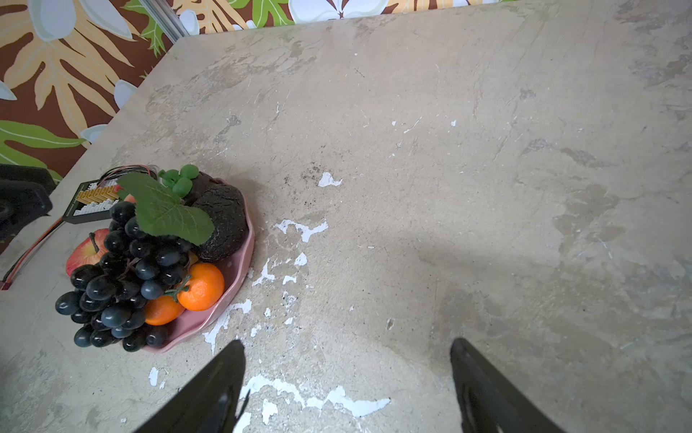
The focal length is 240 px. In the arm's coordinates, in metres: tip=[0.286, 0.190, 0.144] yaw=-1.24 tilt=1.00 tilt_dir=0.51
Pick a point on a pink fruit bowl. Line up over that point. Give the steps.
Pink fruit bowl: at (239, 259)
Spot straight below the gripper: (386, 359)
Offset right in the picture ≈ -0.158 m
Offset up in the picture ≈ 0.091 m
Picture right, in the arm's axes = (cos(yaw), sin(yaw)) = (cos(-1.24), sin(-1.24)) = (0.325, -0.946)
Picture up, in the arm's axes = (-sin(yaw), cos(yaw)) = (0.946, 0.325)
Move = offset right · picture right + offset up · picture up = -0.158 · (0.325, -0.946) + 0.091 · (0.946, 0.325) = (0.035, 0.179) m
Target = tip + move = (0.286, 0.190) + (0.035, 0.179) = (0.321, 0.369) m
Distance to move = √(0.035² + 0.179²) = 0.182 m
Lined up to begin with (within 0.02 m)? 0.182 ≥ 0.02, so no
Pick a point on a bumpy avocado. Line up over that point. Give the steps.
Bumpy avocado: at (224, 222)
Spot straight below the gripper: (386, 359)
Offset right in the picture ≈ -0.150 m
Offset up in the picture ≈ 0.113 m
Picture right, in the arm's axes = (cos(yaw), sin(yaw)) = (cos(-1.24), sin(-1.24)) = (0.325, -0.946)
Picture up, in the arm's axes = (-sin(yaw), cos(yaw)) = (0.946, 0.325)
Move = offset right · picture right + offset up · picture up = -0.150 · (0.325, -0.946) + 0.113 · (0.946, 0.325) = (0.058, 0.179) m
Target = tip + move = (0.286, 0.190) + (0.058, 0.179) = (0.344, 0.369) m
Distance to move = √(0.058² + 0.179²) = 0.188 m
Lined up to begin with (within 0.02 m)? 0.188 ≥ 0.02, so no
